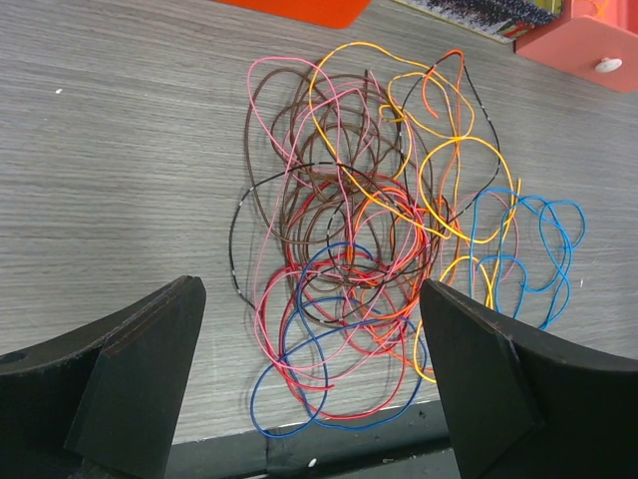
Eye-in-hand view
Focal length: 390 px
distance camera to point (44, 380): 2.4 inches
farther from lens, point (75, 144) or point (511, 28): point (511, 28)
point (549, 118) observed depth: 15.8 inches
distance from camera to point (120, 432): 3.4 inches
